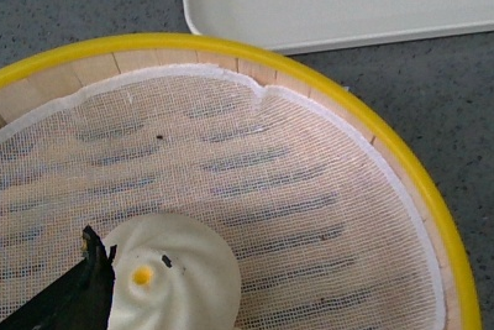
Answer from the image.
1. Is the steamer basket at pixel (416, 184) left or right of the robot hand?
Right
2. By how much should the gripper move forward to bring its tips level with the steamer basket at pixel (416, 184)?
Approx. 7.0 cm
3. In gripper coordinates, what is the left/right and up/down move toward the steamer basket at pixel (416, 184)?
4.4 cm to the right, 2.4 cm down
